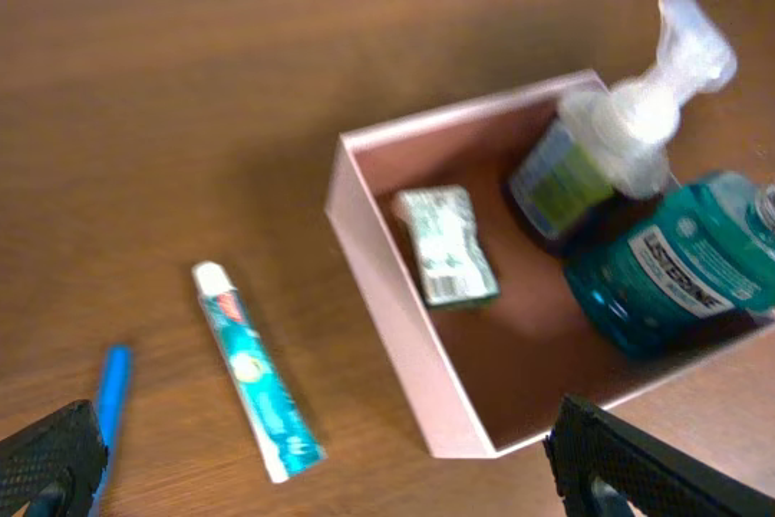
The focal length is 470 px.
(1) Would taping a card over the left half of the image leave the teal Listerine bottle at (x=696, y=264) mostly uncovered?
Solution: yes
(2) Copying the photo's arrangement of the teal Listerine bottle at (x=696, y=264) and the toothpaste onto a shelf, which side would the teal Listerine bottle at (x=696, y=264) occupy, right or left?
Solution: right
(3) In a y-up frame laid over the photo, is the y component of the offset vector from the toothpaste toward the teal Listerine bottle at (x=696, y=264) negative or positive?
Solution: positive
